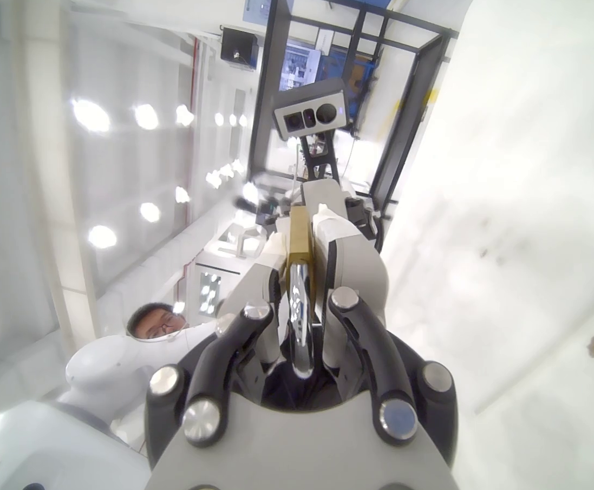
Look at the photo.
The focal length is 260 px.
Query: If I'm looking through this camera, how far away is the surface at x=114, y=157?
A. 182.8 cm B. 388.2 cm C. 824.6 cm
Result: B.
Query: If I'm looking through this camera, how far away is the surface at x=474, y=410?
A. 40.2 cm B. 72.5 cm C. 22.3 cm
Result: C.
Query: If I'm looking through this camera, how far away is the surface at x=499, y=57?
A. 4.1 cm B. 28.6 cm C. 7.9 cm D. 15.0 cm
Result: B.
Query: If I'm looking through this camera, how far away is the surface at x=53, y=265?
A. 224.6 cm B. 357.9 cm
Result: B.
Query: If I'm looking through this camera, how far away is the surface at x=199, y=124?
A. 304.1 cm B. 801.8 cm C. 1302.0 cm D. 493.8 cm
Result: D.
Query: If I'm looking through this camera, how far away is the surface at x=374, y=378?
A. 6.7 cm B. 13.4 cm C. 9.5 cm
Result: A.
